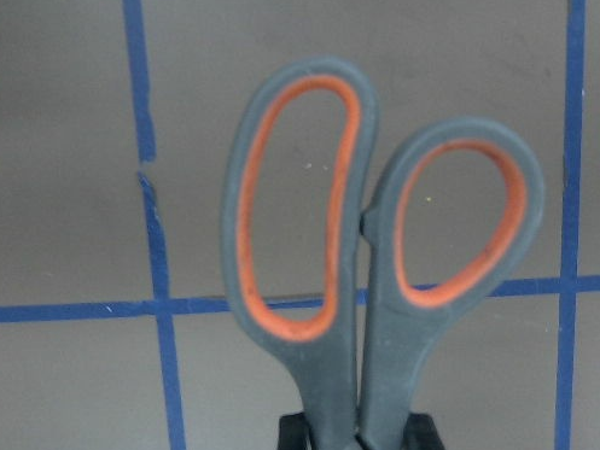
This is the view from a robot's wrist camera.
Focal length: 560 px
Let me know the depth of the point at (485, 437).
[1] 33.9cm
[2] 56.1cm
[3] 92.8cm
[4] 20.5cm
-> [1]
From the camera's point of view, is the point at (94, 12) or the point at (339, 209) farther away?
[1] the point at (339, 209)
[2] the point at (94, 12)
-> [2]
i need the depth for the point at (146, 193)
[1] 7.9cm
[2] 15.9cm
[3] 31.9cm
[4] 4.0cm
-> [3]
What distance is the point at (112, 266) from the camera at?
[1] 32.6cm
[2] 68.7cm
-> [1]
